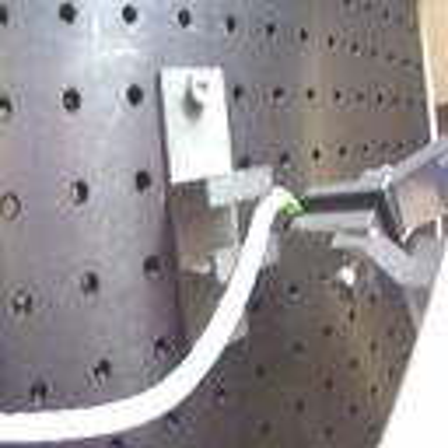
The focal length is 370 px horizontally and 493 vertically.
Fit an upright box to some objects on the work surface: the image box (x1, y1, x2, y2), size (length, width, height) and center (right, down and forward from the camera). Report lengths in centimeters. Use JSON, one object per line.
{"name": "silver metal bracket", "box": [161, 66, 273, 346], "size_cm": [7.9, 2.9, 2.8], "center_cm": [-0.2, -0.7, 13.5]}

